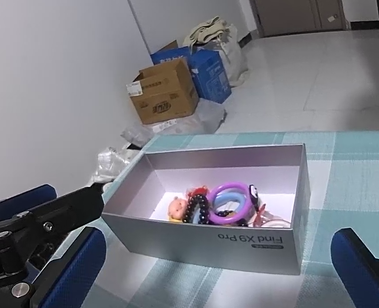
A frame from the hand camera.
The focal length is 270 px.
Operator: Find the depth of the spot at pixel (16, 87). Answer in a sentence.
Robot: I'd estimate 85.5cm.
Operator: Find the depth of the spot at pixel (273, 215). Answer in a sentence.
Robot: I'd estimate 25.6cm.
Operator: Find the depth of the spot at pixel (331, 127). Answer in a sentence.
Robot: I'd estimate 99.8cm.
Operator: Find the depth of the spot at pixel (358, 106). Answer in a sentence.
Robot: I'd estimate 103.6cm.
